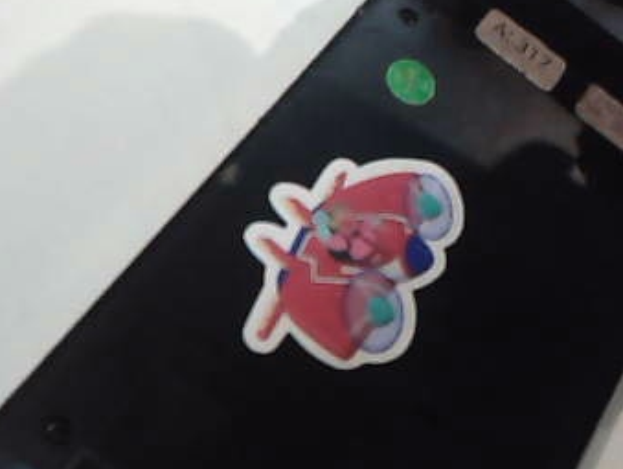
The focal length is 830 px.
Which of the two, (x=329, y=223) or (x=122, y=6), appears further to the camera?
(x=122, y=6)

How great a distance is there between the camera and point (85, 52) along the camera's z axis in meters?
0.168

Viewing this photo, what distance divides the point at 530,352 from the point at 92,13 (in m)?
0.109

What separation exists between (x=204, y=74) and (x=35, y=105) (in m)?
0.037

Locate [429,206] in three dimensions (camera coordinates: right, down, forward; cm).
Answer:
(2.1, -0.5, 15.1)

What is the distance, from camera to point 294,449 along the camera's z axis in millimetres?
125

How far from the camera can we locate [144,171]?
165 mm

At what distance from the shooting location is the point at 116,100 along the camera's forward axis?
167mm

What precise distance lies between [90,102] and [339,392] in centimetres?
7.8

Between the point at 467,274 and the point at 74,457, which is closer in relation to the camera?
the point at 74,457

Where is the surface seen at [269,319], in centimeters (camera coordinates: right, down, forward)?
(-0.7, 1.3, 13.2)

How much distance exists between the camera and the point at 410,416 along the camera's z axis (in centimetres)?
13.5

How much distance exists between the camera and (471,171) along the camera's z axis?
15.8 cm

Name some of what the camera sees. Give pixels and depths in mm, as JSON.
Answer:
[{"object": "red cartoon sticker", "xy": [350, 258], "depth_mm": 142}]

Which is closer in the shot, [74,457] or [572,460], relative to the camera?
[74,457]

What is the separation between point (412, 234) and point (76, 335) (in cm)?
6.1

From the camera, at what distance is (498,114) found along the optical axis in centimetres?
16.5

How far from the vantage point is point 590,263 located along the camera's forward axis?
159 mm
